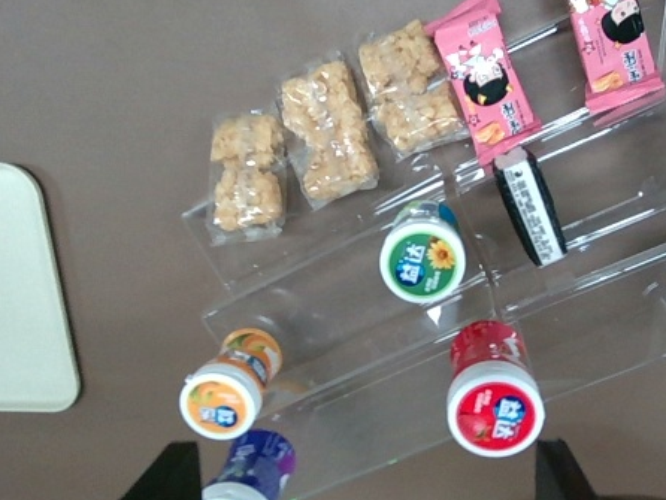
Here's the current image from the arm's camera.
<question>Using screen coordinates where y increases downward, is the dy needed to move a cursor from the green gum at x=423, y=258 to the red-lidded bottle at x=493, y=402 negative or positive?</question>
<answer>positive</answer>
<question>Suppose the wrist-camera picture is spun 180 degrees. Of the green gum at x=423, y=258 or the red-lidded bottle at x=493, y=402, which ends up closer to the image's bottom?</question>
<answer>the green gum</answer>
